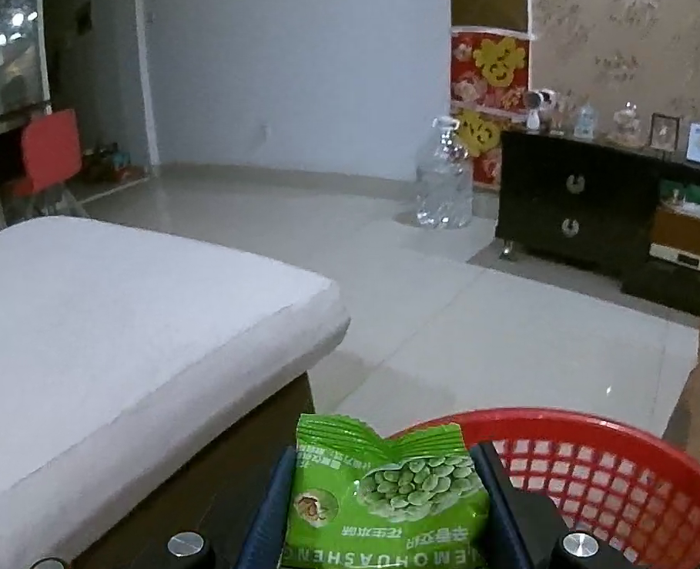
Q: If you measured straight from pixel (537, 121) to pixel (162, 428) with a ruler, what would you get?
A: approx 143.9 centimeters
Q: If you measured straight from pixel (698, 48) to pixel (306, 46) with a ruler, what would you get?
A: approx 178.5 centimeters
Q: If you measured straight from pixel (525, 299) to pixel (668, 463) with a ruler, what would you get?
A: approx 116.1 centimeters
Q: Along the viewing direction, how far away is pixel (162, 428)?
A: Roughly 32.5 centimeters.
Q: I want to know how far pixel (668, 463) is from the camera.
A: Roughly 18.9 centimeters.
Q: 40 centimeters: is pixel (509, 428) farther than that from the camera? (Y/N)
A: N
